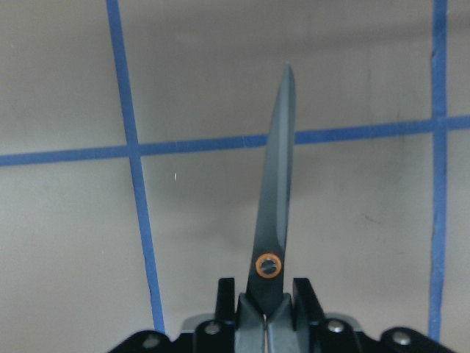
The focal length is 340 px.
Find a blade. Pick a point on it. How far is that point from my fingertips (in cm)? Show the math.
Where the fingertips would meet: at (263, 299), depth ≈ 16.0 cm
Blade: at (263, 290), depth ≈ 14.5 cm
Forward = object depth − fingertip depth = 14.5 − 16.0 = -1.5 cm
Right of the fingertips ≈ -0.1 cm
Down from the fingertips ≈ -0.9 cm
Total distance = √(forward² + right² + down²) = √((-1.5)² + (-0.1)² + (-0.9)²) = 1.8 cm
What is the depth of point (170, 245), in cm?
29.8
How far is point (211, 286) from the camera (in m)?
0.302
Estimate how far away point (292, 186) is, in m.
0.277
